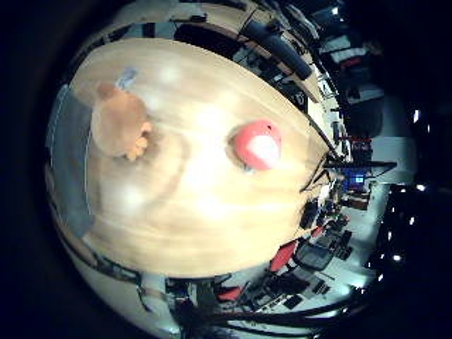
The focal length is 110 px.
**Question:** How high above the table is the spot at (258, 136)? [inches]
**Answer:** approx. 3.3 inches

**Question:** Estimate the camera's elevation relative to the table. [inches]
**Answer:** approx. 9.9 inches

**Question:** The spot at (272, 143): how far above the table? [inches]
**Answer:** approx. 3.6 inches

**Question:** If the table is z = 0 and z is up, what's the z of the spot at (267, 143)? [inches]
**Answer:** approx. 3.5 inches

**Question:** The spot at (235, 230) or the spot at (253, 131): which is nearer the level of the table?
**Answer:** the spot at (235, 230)

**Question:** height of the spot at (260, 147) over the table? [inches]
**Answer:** approx. 3.3 inches

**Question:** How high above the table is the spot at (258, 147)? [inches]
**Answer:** approx. 3.2 inches

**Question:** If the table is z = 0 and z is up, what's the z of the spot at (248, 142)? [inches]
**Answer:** approx. 2.8 inches

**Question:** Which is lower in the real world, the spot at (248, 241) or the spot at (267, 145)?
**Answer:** the spot at (248, 241)

